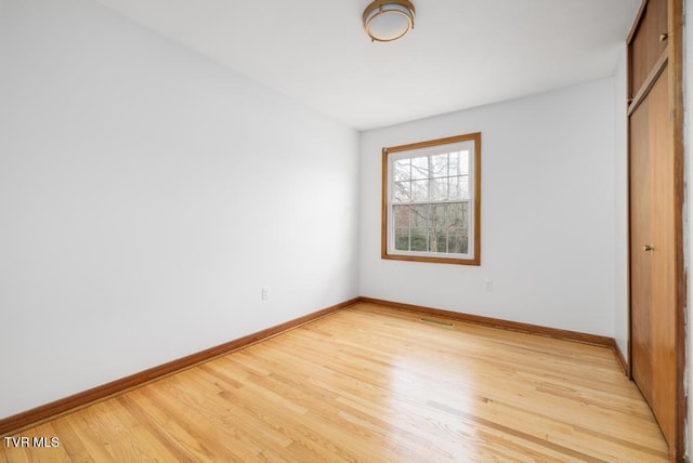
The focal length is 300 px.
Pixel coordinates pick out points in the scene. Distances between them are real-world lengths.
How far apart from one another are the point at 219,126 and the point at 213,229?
3.09ft

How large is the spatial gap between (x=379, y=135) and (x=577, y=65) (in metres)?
2.38

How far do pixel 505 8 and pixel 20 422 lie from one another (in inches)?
154

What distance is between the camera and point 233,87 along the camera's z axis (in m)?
2.83

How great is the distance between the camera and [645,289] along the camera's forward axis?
1.94 m

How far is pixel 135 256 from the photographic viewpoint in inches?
86.1

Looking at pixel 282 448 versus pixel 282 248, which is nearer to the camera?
pixel 282 448

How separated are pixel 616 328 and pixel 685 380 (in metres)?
1.79

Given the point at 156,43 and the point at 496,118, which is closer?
the point at 156,43

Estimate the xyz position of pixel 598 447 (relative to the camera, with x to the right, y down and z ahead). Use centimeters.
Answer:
(132, 113, 157)

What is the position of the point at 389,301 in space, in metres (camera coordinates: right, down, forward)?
(0.62, 1.01, 4.34)

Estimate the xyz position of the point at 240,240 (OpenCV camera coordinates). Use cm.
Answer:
(-103, 9, 292)

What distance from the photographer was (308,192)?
3697 millimetres

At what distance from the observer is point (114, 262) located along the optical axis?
2.08 metres

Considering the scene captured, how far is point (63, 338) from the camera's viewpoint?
1.87 meters

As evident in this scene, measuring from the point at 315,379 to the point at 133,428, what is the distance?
1.14 m

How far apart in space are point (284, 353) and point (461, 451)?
1695mm

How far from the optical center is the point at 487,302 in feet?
11.7

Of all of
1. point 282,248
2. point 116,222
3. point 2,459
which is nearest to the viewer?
point 2,459

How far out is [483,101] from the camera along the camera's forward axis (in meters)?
3.47

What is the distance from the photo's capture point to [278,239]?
3.32 m

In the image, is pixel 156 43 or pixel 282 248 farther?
pixel 282 248

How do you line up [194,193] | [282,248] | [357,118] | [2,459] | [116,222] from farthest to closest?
[357,118]
[282,248]
[194,193]
[116,222]
[2,459]
